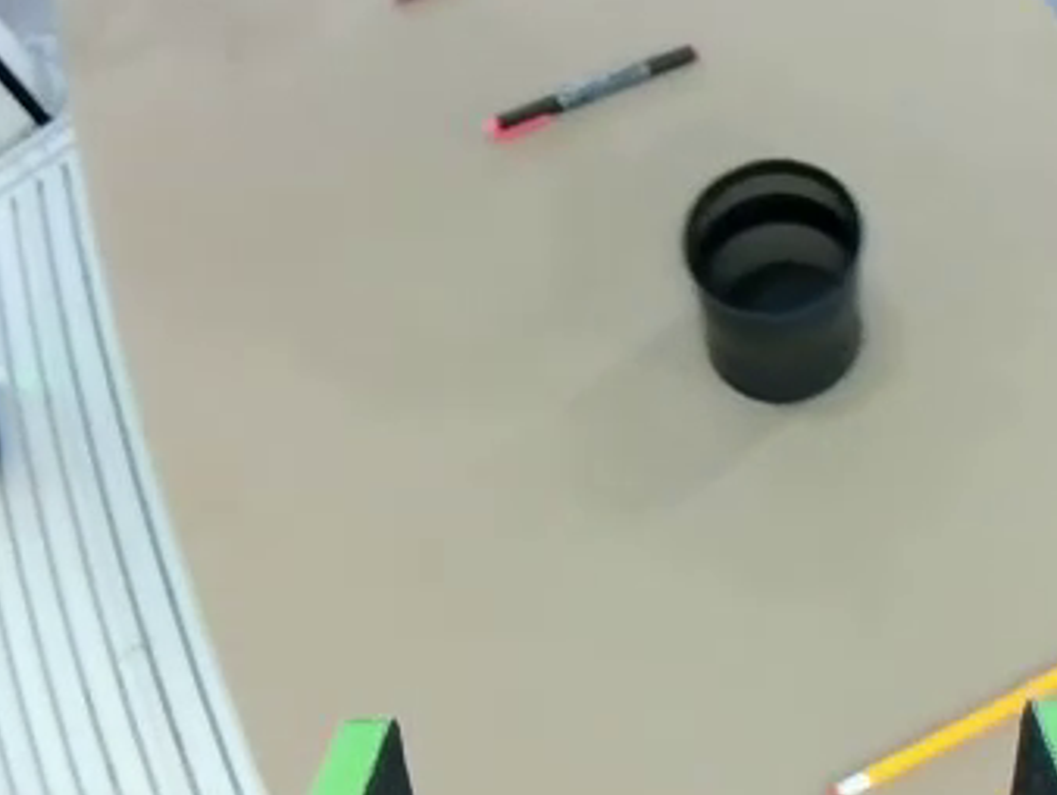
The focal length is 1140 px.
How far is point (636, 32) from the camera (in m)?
0.683
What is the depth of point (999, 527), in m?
0.539
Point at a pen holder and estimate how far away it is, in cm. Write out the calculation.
Location: (773, 233)
Edge pixels: (772, 161), (772, 402)
Size in pixels = 402 − 161 = 241 px
True size ≈ 11.9 cm
Distance from the camera = focal length × true size / size in pixels = 1140 × 11.9 / 241 = 56.3 cm
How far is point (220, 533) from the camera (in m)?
0.592
